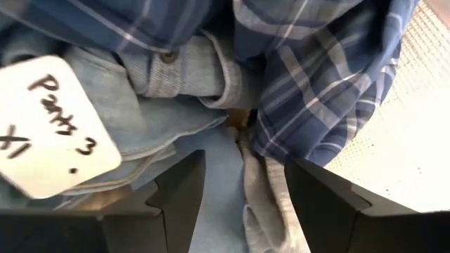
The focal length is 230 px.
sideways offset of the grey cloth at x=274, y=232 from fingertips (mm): 19 to the right
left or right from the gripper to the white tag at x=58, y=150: left
